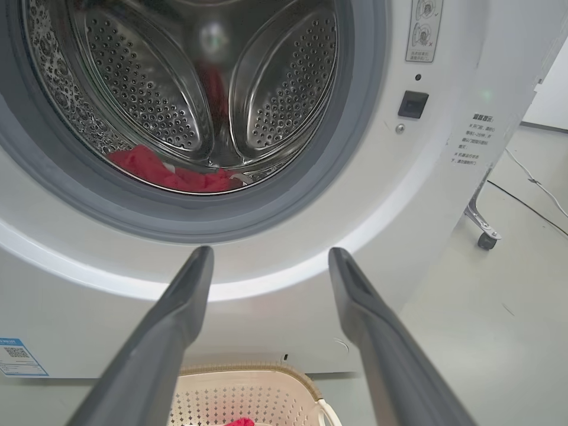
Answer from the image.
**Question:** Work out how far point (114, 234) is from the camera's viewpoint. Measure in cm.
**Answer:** 30.5

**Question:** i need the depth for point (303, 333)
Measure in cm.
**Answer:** 42.2

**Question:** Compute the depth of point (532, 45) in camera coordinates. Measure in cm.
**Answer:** 21.9

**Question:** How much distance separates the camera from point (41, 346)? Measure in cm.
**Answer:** 37.6

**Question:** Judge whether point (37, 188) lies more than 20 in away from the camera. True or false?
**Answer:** False

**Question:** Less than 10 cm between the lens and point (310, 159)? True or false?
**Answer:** False

